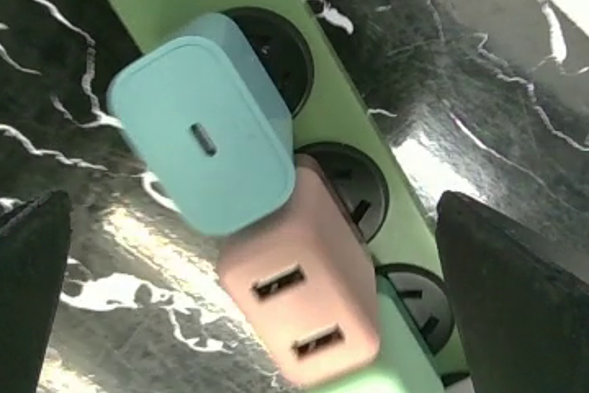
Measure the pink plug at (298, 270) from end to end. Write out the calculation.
True size: about 4.2 cm
Edge pixels: (266, 219), (360, 367)
Size in pixels = sqrt((360 - 266)^2 + (367 - 219)^2) = 175 px
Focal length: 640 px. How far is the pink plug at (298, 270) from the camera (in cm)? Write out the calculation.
Distance = focal length * true size / size in pixels = 640 * 4.2 / 175 = 15.4 cm
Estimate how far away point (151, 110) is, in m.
0.133
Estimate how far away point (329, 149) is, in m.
0.183
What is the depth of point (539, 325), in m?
0.096
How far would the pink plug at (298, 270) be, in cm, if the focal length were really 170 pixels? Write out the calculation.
Distance = focal length * true size / size in pixels = 170 * 4.2 / 175 = 4.1 cm
